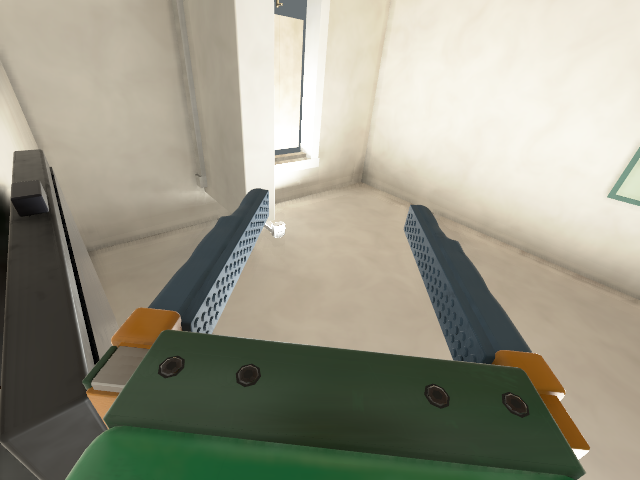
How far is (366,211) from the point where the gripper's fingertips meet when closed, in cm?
312.6

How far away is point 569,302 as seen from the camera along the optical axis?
214.6cm

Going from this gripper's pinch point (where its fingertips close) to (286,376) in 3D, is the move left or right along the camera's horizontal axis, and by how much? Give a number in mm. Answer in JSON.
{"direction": "left", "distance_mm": 17}

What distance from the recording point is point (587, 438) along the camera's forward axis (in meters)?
1.32

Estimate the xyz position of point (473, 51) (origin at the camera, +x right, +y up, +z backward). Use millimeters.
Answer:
(1403, 1723, -2590)

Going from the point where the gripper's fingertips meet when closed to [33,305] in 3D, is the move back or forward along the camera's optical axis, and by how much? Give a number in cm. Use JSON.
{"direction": "forward", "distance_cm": 7.1}

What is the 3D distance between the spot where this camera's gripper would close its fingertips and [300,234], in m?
2.52

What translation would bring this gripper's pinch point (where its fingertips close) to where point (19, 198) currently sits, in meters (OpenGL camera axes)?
(-0.365, 0.031, -0.167)

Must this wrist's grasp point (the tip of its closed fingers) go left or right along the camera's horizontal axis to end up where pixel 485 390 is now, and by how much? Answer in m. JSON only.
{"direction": "right", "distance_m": 0.023}

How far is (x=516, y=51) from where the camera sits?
236.4cm

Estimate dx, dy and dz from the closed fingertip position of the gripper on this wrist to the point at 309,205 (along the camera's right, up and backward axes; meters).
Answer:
(-0.131, 0.378, -3.081)

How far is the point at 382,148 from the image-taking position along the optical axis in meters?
3.63

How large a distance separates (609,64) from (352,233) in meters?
2.23

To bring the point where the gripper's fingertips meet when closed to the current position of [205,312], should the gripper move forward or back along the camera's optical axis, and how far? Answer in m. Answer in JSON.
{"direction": "back", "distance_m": 0.080}

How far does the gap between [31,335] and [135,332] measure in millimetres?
229

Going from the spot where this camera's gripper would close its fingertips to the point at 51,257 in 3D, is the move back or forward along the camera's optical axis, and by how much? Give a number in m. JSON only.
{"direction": "forward", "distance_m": 0.125}

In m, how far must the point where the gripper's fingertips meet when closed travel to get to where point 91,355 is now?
0.24

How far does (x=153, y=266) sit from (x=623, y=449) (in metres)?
2.85

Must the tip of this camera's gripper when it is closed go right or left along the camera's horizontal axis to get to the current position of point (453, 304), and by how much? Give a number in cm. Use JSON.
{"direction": "right", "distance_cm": 3.6}

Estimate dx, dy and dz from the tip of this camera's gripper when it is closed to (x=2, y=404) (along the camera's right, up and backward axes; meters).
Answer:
(-0.204, -0.118, -0.006)
